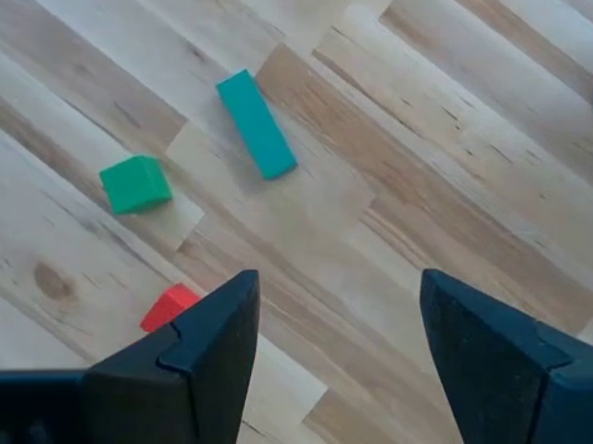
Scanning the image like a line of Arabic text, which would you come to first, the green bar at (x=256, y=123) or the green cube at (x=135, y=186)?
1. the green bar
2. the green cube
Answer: 1. the green bar
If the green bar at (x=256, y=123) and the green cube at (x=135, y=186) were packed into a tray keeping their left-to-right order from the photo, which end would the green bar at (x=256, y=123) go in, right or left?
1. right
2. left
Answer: 1. right
